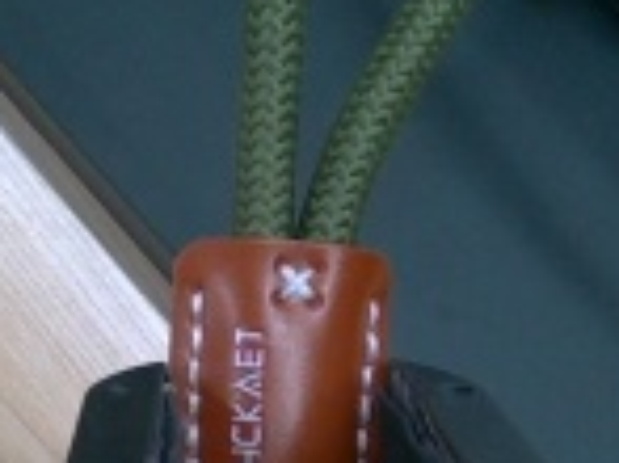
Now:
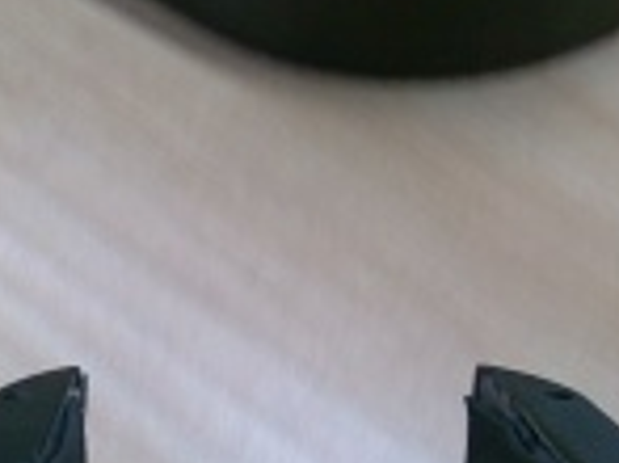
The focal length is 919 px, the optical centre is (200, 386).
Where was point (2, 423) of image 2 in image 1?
on the gripper
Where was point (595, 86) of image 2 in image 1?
out of view
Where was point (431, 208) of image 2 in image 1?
out of view
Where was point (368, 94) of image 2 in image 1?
out of view
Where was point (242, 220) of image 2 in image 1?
out of view
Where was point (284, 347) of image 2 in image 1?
out of view
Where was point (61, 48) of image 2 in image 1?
hidden
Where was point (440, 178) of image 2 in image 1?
out of view
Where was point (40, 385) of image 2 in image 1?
on the gripper
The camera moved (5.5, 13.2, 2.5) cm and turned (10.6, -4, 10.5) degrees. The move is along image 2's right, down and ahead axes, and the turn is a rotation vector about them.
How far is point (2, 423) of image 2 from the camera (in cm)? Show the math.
In image 1: it moves with the camera, so can't triangulate
Depth ≈ 9.0 cm
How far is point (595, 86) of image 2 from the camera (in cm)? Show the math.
In image 1: out of view, so can't triangulate
Depth ≈ 18.4 cm
